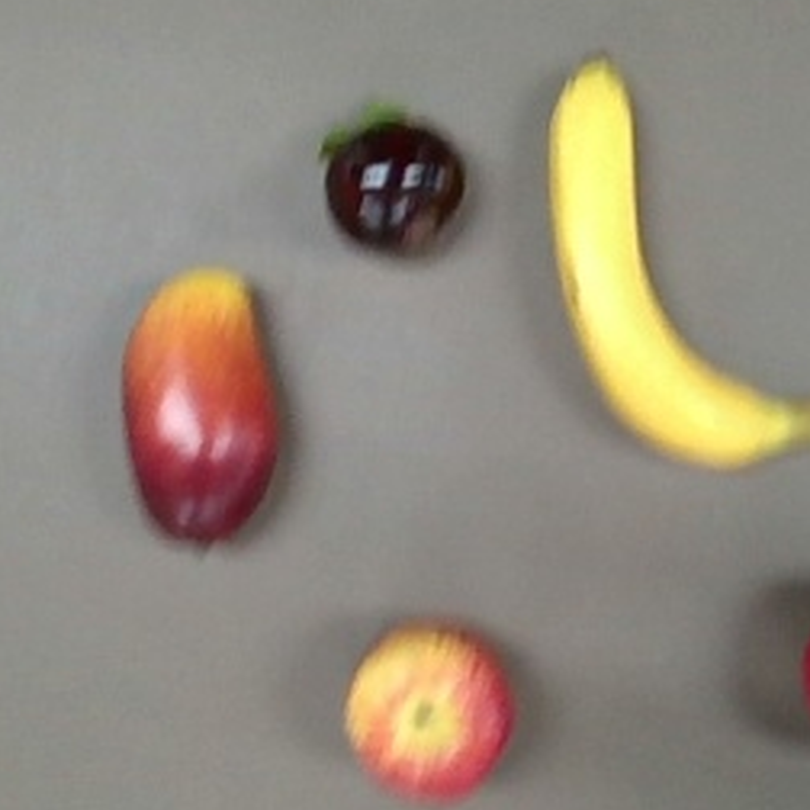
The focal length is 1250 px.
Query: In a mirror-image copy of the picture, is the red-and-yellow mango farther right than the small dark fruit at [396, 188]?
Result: Yes
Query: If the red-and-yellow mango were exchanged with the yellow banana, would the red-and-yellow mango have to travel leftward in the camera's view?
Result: No
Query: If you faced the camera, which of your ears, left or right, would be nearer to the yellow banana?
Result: Left
